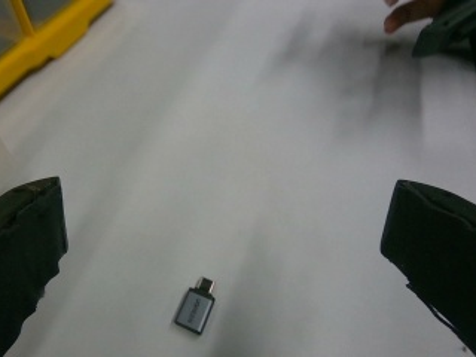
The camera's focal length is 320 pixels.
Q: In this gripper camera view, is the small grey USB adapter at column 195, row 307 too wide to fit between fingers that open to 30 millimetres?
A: no
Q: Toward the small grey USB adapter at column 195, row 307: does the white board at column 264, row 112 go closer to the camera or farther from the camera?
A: closer
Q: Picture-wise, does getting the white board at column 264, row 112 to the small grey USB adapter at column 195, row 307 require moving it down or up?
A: down
